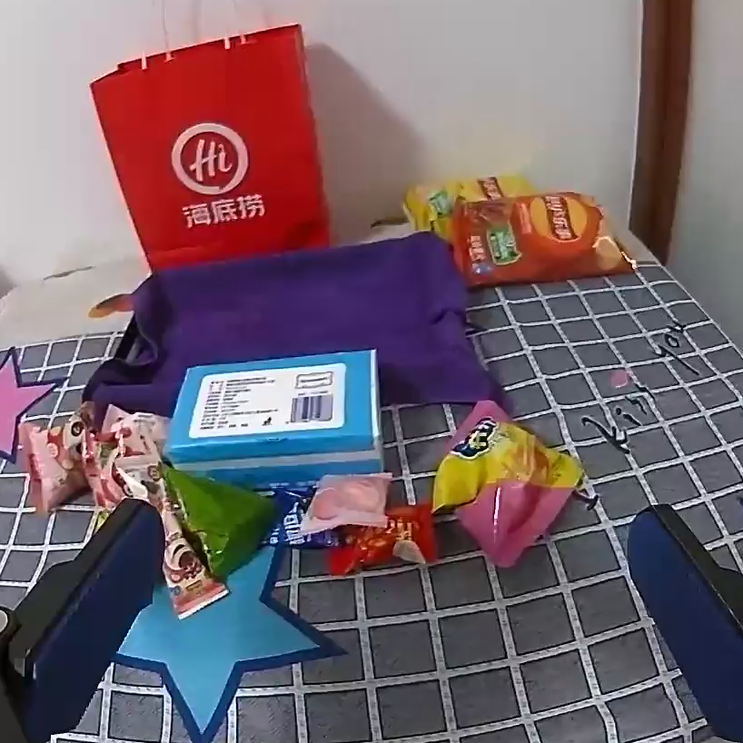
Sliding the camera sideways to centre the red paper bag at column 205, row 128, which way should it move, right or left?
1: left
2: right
1
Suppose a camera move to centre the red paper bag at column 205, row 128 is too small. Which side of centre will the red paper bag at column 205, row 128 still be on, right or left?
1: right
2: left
2
